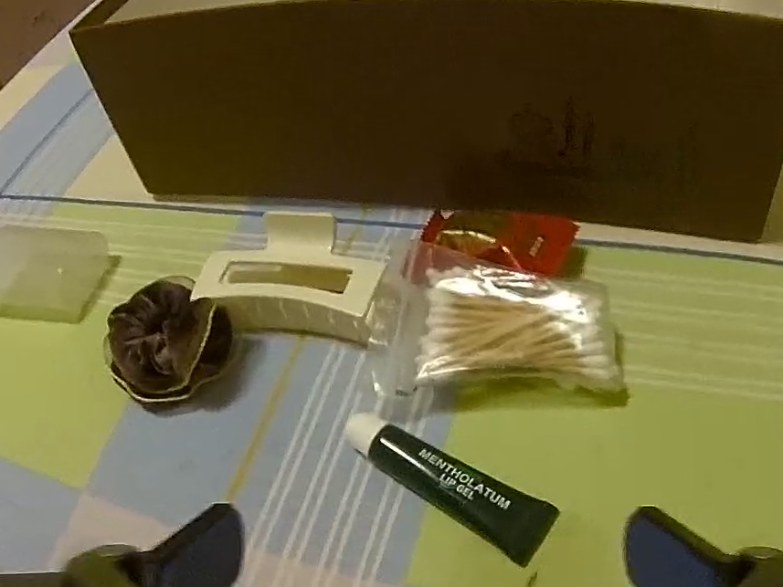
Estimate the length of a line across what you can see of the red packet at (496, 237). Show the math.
Actual size ≈ 6.9 cm
Opposite edges: (424, 225), (574, 250)
Size in the image = sqrt((574 - 424)^2 + (250 - 225)^2) = 152 px
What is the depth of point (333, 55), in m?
0.26
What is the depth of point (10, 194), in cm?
39.5
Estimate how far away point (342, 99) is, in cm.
27.8
